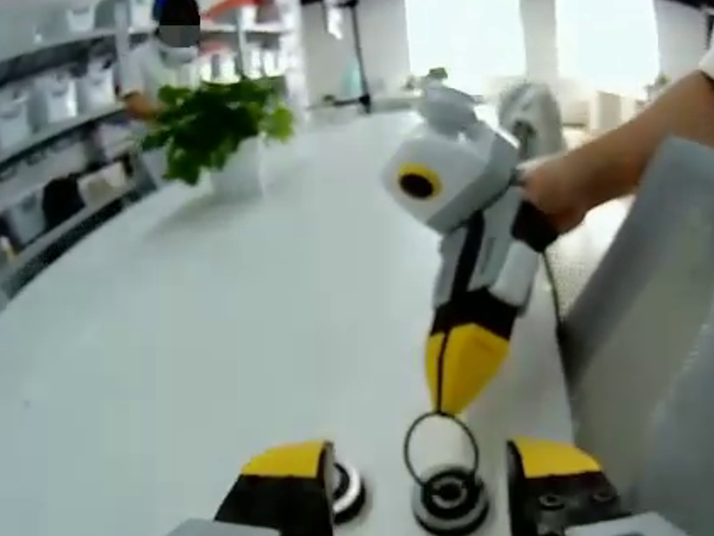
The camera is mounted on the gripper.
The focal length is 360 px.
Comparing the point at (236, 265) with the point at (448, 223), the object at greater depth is the point at (236, 265).
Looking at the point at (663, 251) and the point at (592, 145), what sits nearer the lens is the point at (663, 251).
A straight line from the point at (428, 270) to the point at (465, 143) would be 0.211 m long.
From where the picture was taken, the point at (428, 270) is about 0.391 m away.
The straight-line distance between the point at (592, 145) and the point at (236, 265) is 0.454 m.
